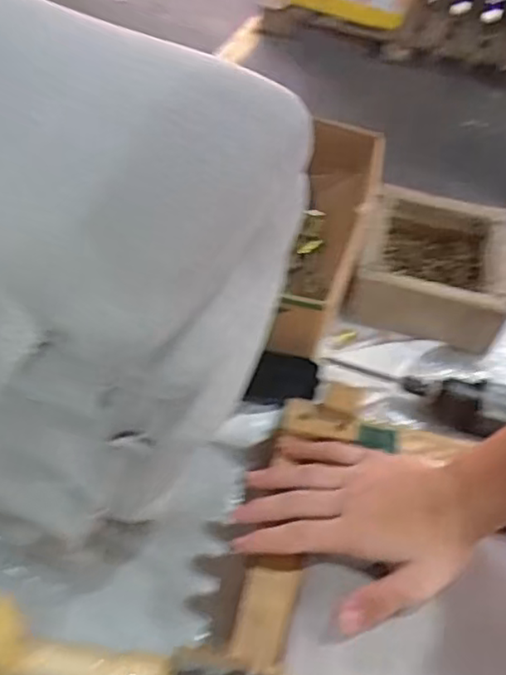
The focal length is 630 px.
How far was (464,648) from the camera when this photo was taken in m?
0.451

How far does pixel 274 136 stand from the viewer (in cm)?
30.8

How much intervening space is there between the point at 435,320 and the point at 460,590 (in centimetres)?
29.3

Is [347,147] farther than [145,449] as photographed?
Yes

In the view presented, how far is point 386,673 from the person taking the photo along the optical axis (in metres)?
0.437

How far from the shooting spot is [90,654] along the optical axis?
317 mm

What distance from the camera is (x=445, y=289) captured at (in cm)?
65.7

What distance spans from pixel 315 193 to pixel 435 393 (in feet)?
1.024

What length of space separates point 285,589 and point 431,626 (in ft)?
0.346

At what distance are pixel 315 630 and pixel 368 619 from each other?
0.124 feet

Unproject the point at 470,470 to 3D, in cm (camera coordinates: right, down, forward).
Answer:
(15.4, 9.4, 45.6)

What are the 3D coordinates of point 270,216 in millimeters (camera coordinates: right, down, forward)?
(9, -61, 317)

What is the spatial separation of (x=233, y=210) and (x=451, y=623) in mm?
338

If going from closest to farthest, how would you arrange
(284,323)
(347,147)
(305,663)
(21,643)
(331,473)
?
(21,643) → (305,663) → (331,473) → (284,323) → (347,147)

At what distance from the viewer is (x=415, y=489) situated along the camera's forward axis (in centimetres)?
48.0

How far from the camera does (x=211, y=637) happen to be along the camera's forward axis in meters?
0.510

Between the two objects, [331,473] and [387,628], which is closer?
[387,628]

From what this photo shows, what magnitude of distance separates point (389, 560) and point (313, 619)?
0.069 m

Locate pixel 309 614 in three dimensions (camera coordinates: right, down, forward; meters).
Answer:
(0.040, 0.195, 0.454)

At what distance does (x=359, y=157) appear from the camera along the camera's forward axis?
2.494 ft

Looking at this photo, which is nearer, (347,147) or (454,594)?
(454,594)

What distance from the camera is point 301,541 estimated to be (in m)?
0.478

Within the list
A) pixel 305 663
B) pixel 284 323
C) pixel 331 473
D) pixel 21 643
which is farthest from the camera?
pixel 284 323
